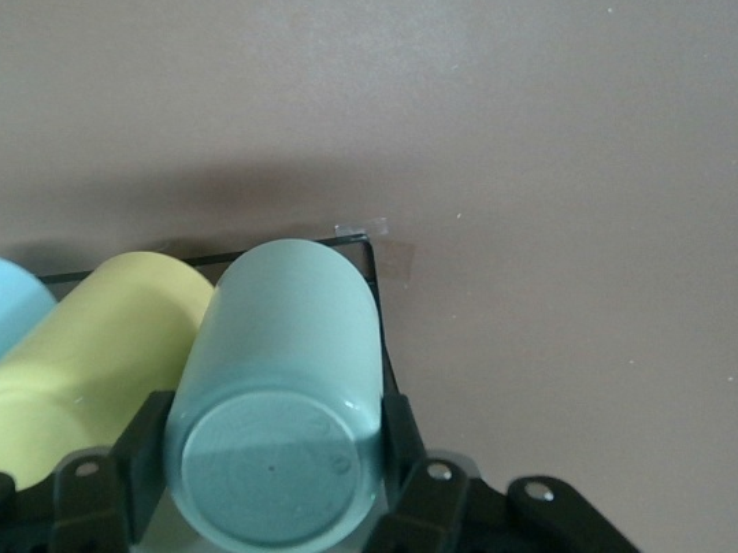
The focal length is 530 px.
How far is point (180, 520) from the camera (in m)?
0.228
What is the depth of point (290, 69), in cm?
29.3
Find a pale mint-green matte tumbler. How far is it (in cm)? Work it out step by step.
Pixel: (273, 409)
Opposite edges: (175, 396), (381, 396)
Size in pixels = 381 − 175 = 206 px
Physical size ≈ 5.5 cm
Depth = focal length × physical size / size in pixels = 530 × 5.5 / 206 = 14.2 cm
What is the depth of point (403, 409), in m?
0.143
